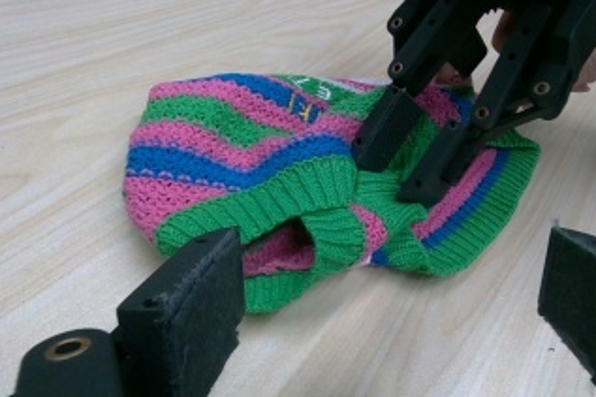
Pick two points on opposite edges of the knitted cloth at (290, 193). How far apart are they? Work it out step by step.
True size ≈ 17.5 cm
Edges: (124, 188), (515, 201)
Apparent size = √((515 − 124)² + (201 − 188)²) = 391 px
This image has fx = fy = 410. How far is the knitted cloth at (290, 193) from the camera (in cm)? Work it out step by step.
Distance from the camera = focal length × true size ÷ apparent size = 410 × 17.5 ÷ 391 = 18.4 cm
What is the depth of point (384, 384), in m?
0.14
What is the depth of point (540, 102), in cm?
15.5
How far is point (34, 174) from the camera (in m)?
0.16
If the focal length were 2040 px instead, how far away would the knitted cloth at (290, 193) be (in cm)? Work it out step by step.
Distance from the camera = focal length × true size ÷ apparent size = 2040 × 17.5 ÷ 391 = 91.3 cm
